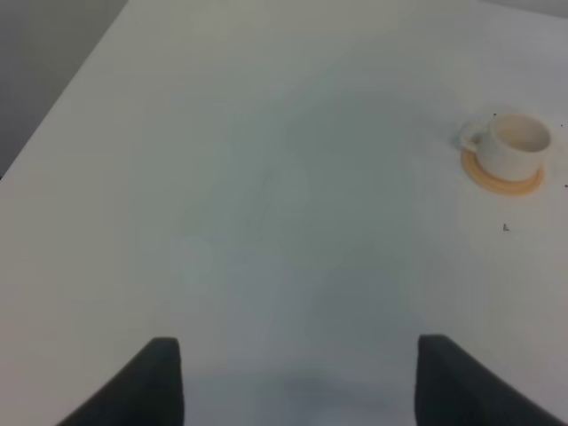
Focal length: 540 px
1. fingertips to the small white cylindrical teacup, forward component along the gripper's pointing direction only?
37.0 centimeters
2. In the left-right direction, how far is the small white cylindrical teacup from the fingers?
right by 19.9 centimeters
3. Is the round orange coaster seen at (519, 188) less than 30 centimeters from where the fingers end? (Y/N)
N
